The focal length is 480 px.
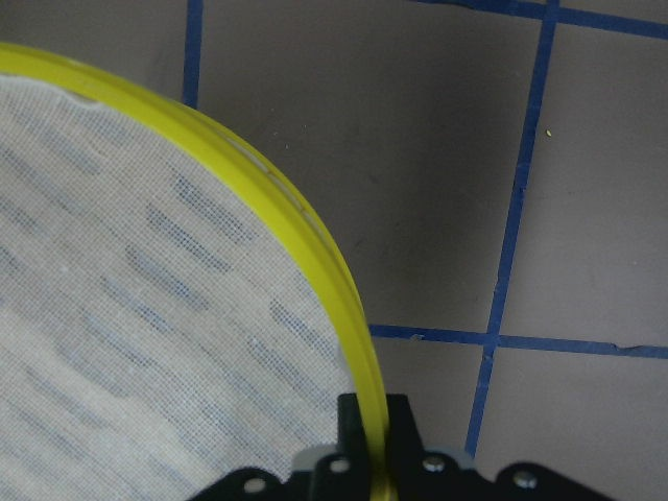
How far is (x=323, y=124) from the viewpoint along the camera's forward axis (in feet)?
1.094

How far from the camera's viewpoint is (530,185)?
35.4cm

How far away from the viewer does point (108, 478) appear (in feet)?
0.549

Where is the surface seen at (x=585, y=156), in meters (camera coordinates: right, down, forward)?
(0.179, -0.067, 0.351)

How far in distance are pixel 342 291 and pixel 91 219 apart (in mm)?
81

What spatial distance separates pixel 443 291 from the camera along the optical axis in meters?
0.367

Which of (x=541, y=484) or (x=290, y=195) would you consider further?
(x=290, y=195)

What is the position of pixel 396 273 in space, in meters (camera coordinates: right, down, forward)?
(0.042, 0.020, 0.361)

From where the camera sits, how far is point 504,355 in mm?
383

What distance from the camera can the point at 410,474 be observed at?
11.1 centimetres

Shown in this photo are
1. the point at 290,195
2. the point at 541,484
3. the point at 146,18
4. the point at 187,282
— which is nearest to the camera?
the point at 541,484

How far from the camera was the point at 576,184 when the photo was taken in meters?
0.356

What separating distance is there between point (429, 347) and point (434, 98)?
7.32 inches

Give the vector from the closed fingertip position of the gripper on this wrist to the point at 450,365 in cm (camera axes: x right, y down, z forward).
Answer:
(7.6, 3.4, 22.2)

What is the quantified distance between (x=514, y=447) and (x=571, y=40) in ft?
1.045

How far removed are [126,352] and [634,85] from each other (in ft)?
1.205

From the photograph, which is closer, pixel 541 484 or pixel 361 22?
pixel 541 484

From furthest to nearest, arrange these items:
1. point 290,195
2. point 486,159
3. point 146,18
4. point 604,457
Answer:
point 604,457 > point 486,159 > point 146,18 > point 290,195

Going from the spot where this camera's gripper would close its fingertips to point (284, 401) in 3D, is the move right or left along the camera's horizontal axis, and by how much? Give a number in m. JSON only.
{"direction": "left", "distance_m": 0.029}

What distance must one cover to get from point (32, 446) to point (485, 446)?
0.341m

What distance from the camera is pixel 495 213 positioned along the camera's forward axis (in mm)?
356

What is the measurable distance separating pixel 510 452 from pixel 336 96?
31.9 centimetres

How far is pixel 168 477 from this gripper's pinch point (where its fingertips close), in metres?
0.073

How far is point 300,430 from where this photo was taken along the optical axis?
0.516 ft

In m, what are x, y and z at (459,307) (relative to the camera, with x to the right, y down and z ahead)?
(0.092, 0.046, 0.371)

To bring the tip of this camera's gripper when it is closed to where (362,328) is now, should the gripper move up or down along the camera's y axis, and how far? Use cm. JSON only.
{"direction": "up", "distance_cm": 3.9}

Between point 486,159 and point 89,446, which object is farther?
point 486,159
